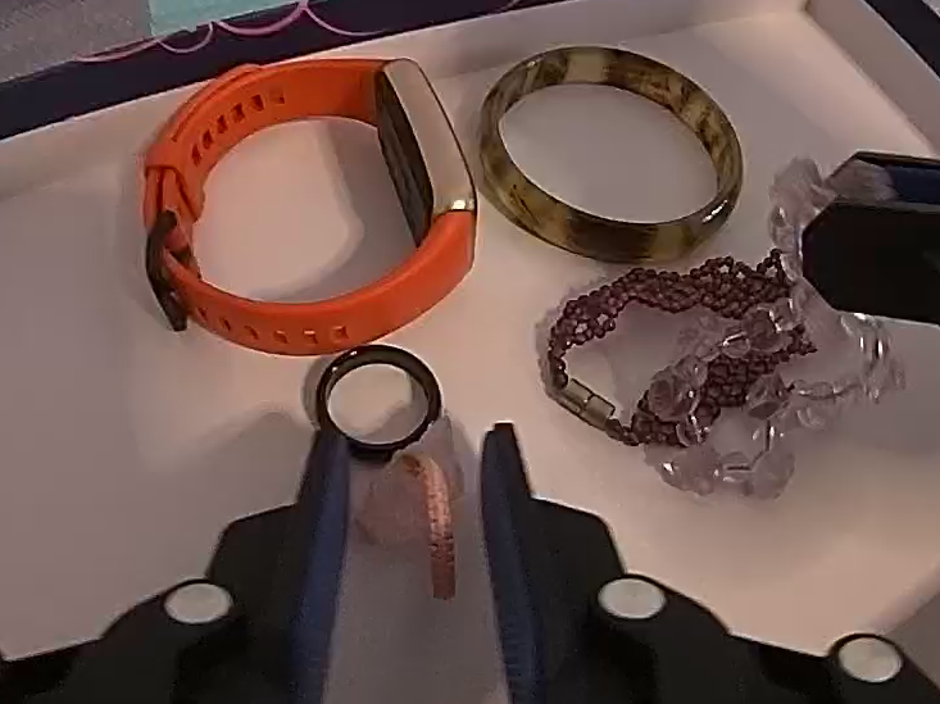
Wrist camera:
Side to side, the width of the orange smartwatch is about 62 millimetres.
Of the orange smartwatch and the white tray, the camera is farther from the orange smartwatch.
